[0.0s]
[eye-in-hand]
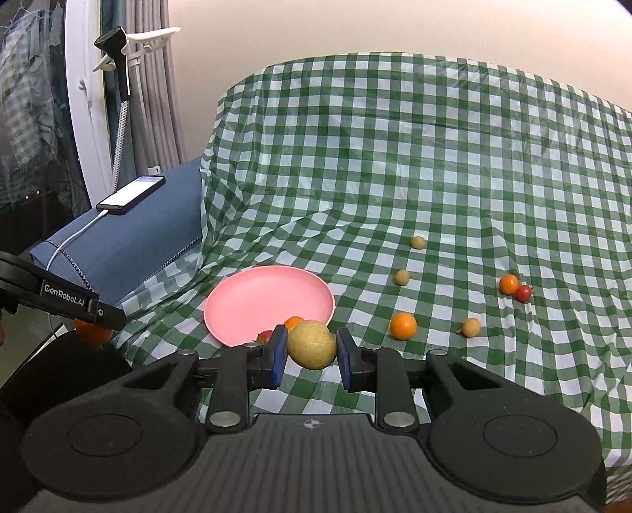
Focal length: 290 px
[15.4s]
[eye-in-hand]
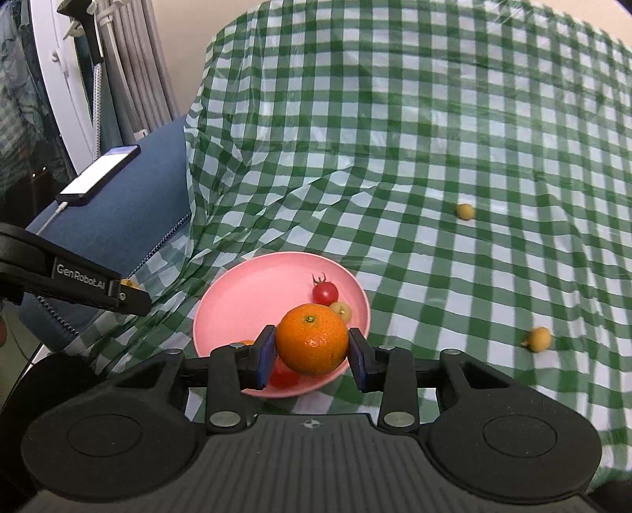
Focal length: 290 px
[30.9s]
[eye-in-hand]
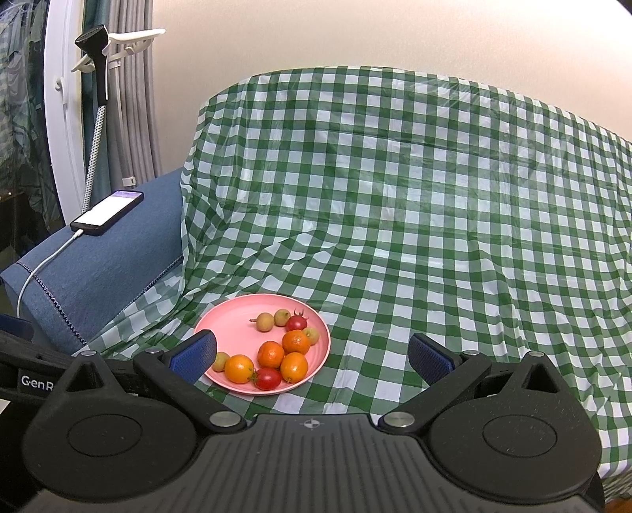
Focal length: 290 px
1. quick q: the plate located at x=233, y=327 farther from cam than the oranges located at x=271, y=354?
Yes.
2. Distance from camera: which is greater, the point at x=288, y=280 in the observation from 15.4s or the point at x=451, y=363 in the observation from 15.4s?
The point at x=288, y=280 in the observation from 15.4s.
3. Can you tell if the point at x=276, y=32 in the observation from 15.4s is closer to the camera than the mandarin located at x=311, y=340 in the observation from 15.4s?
No.
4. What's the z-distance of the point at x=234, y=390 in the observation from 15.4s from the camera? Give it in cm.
7.0 cm.
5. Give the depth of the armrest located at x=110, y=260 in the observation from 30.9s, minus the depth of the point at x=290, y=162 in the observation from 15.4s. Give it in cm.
-19.5 cm.
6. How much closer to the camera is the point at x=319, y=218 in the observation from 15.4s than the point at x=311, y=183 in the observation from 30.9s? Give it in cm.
24.6 cm.
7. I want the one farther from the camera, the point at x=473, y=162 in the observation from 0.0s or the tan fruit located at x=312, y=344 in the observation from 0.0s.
The point at x=473, y=162 in the observation from 0.0s.
